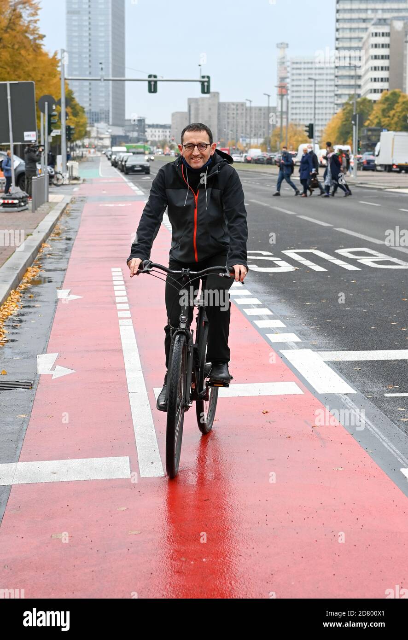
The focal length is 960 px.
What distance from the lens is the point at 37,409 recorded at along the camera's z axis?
21.1ft

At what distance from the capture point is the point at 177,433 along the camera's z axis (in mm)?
4895

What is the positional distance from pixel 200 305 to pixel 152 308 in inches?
209

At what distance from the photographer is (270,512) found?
178 inches

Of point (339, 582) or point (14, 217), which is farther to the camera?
point (14, 217)

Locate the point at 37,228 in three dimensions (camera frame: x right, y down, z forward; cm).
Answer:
(-336, -185, 1939)

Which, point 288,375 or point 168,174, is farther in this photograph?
point 288,375

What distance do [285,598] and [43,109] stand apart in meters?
28.5

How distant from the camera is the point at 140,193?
37.5m

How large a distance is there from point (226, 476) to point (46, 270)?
9.60 m

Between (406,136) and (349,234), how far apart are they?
4961cm

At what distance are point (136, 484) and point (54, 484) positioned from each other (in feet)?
1.40

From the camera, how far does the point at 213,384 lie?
223 inches

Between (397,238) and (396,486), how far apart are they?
13.9 m

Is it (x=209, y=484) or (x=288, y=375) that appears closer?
(x=209, y=484)

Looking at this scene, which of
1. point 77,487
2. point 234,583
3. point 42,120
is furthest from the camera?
point 42,120

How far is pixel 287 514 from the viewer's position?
4.49 meters

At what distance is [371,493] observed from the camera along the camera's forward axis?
475cm

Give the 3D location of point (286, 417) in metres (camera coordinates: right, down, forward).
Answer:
(0.53, 0.62, 6.12)

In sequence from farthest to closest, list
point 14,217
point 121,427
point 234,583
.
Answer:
point 14,217
point 121,427
point 234,583

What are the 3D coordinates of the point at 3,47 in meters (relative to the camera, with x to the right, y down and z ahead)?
(-10.03, -13.63, 47.94)

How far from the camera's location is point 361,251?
632 inches

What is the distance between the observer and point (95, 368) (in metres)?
7.60
